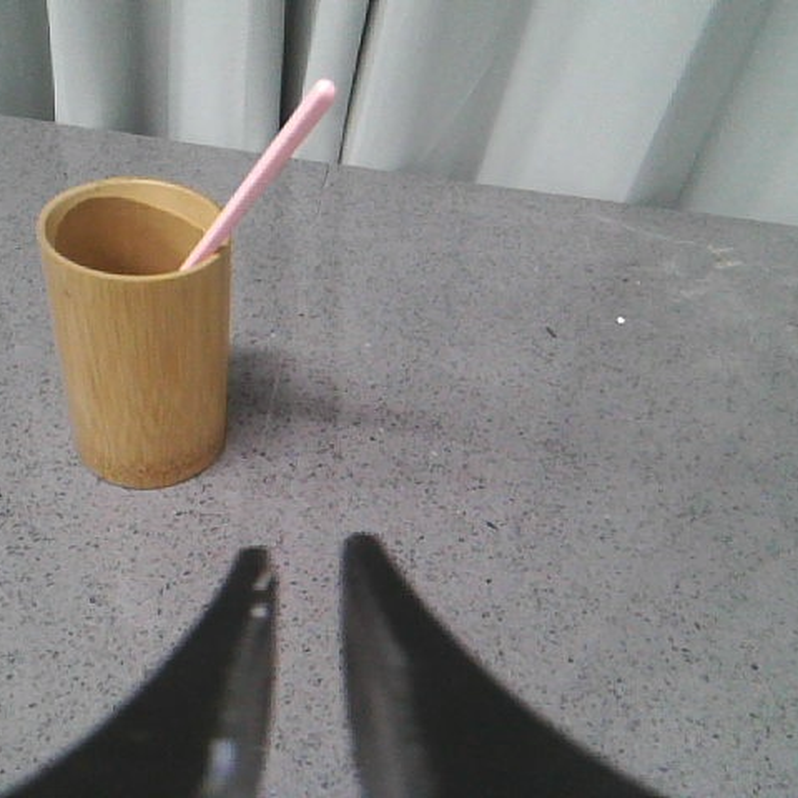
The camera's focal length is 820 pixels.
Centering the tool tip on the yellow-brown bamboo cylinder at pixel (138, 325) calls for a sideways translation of seventy-one millimetres to the left.
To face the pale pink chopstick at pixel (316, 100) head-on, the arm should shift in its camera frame up.
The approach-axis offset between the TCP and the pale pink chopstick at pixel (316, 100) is one hundred eighty-eight millimetres.
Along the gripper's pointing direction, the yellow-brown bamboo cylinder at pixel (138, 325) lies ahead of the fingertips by two hundred twenty millimetres.
